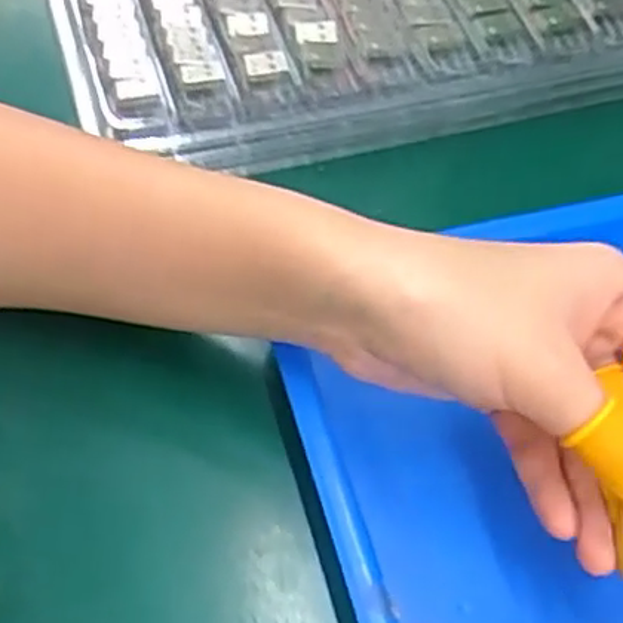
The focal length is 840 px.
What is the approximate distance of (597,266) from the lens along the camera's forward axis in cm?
25.6

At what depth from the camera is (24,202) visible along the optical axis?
287mm

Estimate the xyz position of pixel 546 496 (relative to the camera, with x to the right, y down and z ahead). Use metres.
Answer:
(0.071, 0.057, 0.253)

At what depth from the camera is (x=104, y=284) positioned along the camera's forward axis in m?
0.287

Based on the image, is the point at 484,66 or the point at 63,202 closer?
the point at 63,202

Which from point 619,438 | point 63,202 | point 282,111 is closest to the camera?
point 619,438

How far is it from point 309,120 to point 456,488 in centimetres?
17.1

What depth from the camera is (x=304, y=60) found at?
0.385 meters

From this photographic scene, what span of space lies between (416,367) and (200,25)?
0.711 ft

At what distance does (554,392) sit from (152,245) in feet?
0.427

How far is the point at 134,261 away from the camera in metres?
0.275

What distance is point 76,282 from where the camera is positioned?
0.292 metres

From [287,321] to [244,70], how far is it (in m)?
0.159

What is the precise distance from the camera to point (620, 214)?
352 mm

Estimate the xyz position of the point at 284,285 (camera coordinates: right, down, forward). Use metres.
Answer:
(-0.009, -0.007, 0.254)

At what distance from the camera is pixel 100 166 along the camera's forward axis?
0.910ft

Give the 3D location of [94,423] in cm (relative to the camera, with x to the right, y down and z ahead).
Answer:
(-8.3, 4.3, 31.3)

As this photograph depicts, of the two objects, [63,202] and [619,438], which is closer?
[619,438]

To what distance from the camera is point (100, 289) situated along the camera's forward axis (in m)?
0.290

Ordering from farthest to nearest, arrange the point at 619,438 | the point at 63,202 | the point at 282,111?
the point at 282,111
the point at 63,202
the point at 619,438

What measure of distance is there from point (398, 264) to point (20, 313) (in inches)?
6.27

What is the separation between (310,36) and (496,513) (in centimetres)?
22.5
